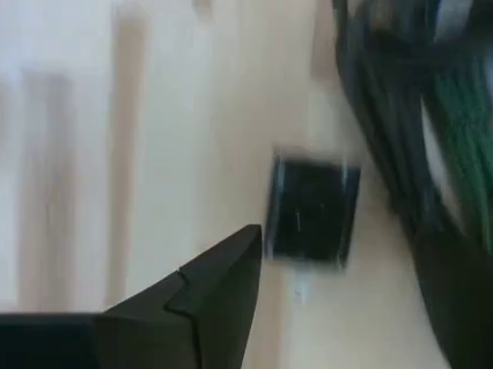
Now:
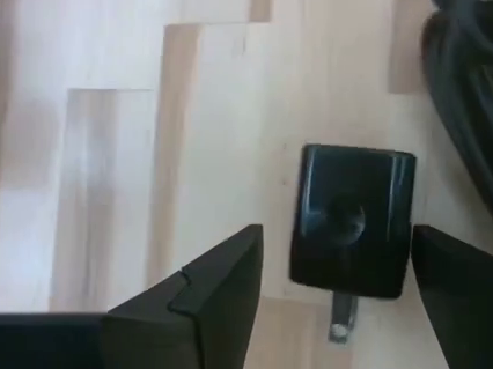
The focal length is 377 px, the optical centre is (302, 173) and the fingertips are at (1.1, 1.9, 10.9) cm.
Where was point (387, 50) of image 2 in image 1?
[310, 42]
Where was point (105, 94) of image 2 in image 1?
[59, 75]
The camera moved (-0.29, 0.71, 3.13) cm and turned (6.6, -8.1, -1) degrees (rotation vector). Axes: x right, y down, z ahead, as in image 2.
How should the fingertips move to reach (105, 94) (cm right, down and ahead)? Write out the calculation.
Same point in image 1: (59, 75)
Lens distortion: small
Without the rotation = (59, 75) rotated by (-6.6, 8.1, 1) degrees = (134, 122)
Parallax in x = 134 − 105 = 29 px
Pixels from centre = 134 − 302 = -168 px
Depth = (focal length × move right − pixels from centre × move ahead) / parallax = (377 × (-0.29) − (-168) × 3.13) / 29 = (-109.33 − (-525.84)) / 29 = 416.51 / 29 = 14.4 cm
Right of the camera = (x − centre x) × depth / focal length = (105 − 302) × 14.4 / 377 = -7.5 cm
Down from the camera = (y − centre y) × depth / focal length = (94 − 173) × 14.4 / 377 = -3.0 cm
Offset = (right, down, depth) − fingertips = (-7.5, -3.0, 14.4) − (1.1, 1.9, 10.9) = (-8.6, -4.9, 3.5) cm
Between the fingers? no
